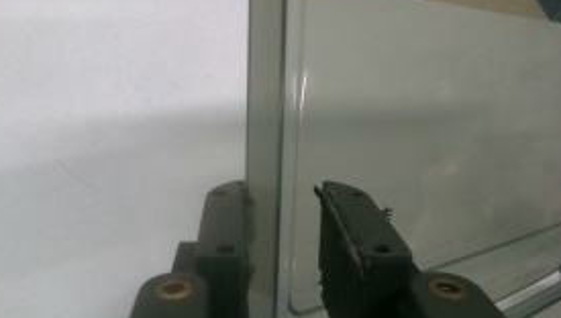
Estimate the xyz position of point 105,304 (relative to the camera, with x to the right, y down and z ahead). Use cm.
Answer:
(-4.9, 4.1, 11.7)

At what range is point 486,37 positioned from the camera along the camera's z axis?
17.7cm

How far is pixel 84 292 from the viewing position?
0.380 feet

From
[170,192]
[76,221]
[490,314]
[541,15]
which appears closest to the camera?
[490,314]

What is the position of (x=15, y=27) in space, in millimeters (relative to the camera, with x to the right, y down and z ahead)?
(-88, -44, 143)

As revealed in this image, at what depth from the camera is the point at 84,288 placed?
116mm

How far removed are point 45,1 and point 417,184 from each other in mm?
151

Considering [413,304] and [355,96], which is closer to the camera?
[413,304]

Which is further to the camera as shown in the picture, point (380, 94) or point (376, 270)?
point (380, 94)

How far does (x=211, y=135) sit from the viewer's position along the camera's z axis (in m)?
0.167

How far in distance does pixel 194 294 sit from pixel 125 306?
0.064m

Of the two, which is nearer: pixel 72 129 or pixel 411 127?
pixel 72 129

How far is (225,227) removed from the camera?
86 mm

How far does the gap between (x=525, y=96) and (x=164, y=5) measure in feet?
0.507

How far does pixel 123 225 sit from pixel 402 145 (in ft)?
0.331

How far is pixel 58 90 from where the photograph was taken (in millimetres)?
141

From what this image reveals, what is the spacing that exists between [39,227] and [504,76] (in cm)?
17.8

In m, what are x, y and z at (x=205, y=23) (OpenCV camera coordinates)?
(-0.033, -0.058, 0.194)

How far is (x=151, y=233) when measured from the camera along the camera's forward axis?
13.5 cm

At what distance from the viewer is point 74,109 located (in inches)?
5.54

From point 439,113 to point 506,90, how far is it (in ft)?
0.122

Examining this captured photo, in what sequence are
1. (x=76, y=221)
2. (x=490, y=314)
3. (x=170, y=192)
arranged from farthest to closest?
(x=170, y=192)
(x=76, y=221)
(x=490, y=314)

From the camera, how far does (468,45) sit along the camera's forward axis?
0.173 m
